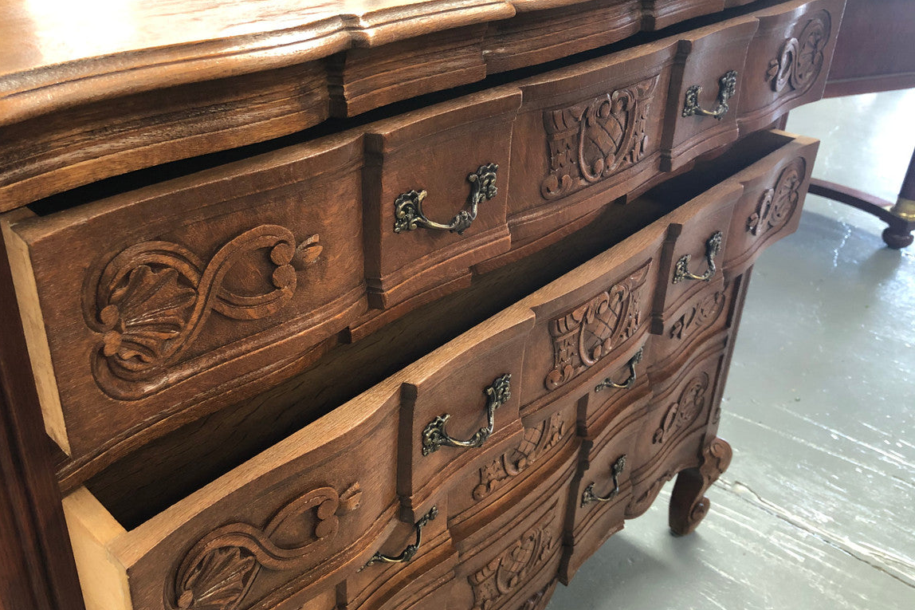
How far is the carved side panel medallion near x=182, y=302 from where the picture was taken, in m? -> around 0.807 meters
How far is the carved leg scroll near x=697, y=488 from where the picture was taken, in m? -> around 1.824 meters
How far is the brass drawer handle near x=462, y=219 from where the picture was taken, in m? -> around 0.991 meters
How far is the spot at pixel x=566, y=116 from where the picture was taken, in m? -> around 1.089 meters
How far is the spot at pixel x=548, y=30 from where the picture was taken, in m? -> around 1.053 meters
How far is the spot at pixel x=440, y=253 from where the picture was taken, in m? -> around 1.007 meters
